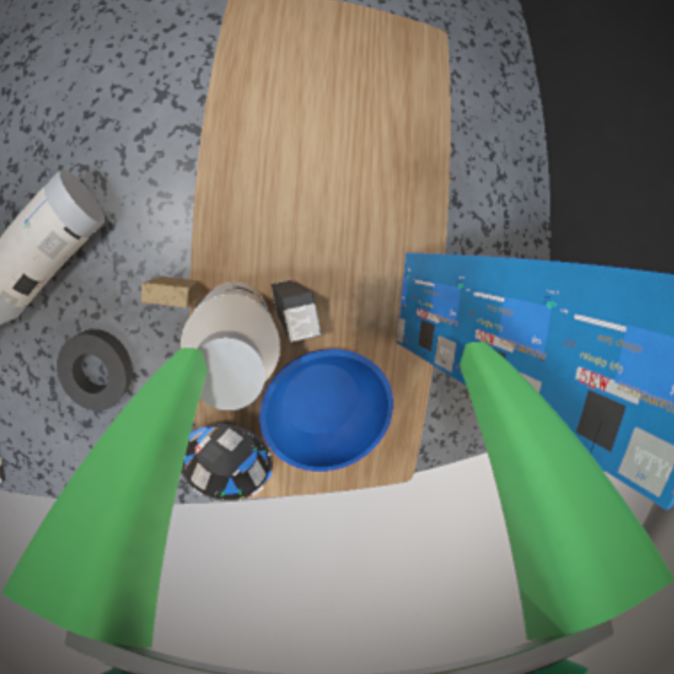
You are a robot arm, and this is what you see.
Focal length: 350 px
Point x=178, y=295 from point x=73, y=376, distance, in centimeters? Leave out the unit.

12.3

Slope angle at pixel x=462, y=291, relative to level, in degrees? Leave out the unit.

90

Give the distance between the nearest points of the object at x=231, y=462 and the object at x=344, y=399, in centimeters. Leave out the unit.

0.7

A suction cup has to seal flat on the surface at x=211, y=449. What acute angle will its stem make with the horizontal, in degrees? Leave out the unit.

90

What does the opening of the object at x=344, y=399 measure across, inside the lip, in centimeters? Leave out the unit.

9.3

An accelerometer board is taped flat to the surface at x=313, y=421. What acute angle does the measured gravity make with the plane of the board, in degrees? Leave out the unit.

90

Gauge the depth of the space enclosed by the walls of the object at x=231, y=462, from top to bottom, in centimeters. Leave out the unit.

2.1

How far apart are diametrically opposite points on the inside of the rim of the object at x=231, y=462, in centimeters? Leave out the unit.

7.2

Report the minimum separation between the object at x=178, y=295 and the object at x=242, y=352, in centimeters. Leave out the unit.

0.6

